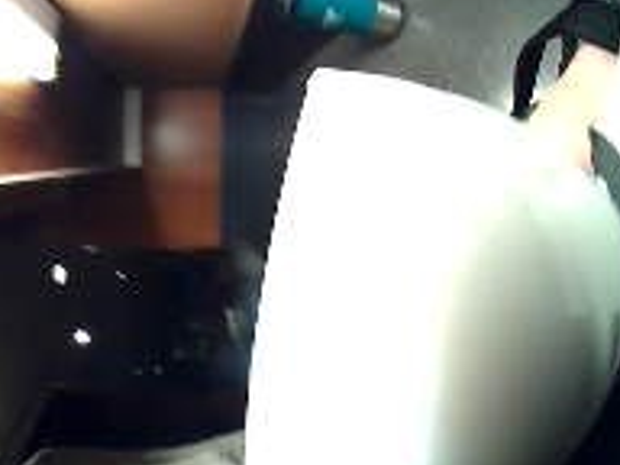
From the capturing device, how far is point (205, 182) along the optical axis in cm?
86.8

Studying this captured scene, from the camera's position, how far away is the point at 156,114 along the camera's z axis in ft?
2.32

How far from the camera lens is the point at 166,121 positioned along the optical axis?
28.72 inches

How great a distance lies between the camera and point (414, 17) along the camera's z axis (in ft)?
0.80

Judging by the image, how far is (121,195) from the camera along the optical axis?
743 millimetres

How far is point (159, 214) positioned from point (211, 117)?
16.70 inches

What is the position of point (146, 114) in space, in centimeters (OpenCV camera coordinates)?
(-56.7, -41.0, 69.0)

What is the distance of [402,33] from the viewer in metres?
0.27

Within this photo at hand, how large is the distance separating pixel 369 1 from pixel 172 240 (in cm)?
95.7

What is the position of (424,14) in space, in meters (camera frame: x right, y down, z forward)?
(0.163, -0.251, 0.230)

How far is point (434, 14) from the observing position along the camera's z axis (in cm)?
22.0

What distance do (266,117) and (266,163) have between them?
0.16 m

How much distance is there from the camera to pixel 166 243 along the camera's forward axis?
878 millimetres

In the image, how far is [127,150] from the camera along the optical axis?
69.0 cm

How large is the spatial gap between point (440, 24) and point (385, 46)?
0.10m

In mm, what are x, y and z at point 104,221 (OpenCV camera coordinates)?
(-761, -8, 744)

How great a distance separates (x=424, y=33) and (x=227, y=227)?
2.925 feet
